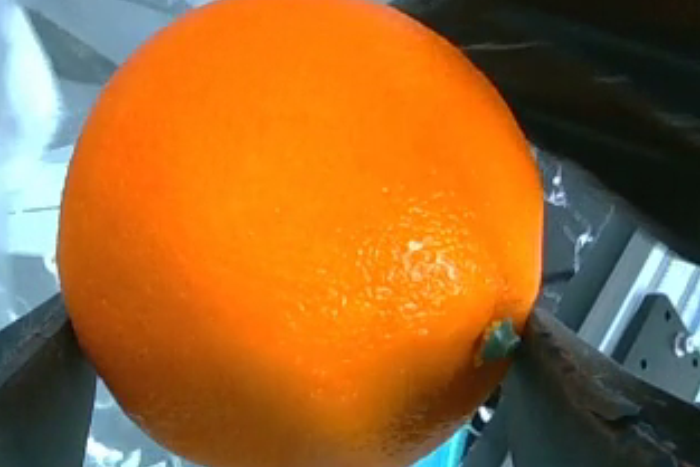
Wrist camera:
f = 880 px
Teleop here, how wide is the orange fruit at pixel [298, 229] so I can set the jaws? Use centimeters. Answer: Approximately 6.8cm.
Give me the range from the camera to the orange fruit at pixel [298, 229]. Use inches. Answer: The orange fruit at pixel [298, 229] sits about 4.3in away.
